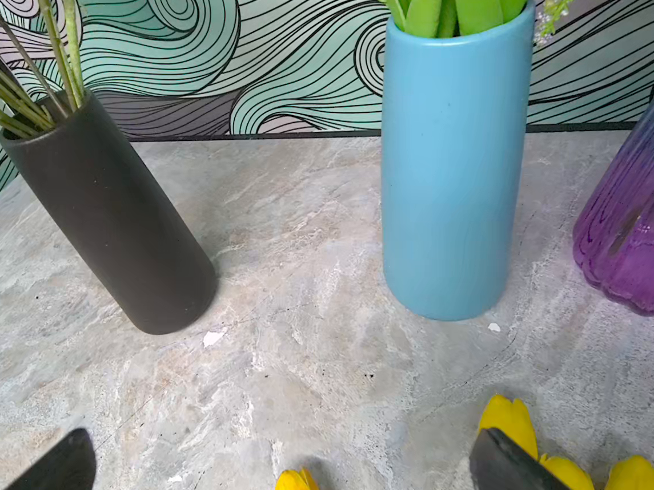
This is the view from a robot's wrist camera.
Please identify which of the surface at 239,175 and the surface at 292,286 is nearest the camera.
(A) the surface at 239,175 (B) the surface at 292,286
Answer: B
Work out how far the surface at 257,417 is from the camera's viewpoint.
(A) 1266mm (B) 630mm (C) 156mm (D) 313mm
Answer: D
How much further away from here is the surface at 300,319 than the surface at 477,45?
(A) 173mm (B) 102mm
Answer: A
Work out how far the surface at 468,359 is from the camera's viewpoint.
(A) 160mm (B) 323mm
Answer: B
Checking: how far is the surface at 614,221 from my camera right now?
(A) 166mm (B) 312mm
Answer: B
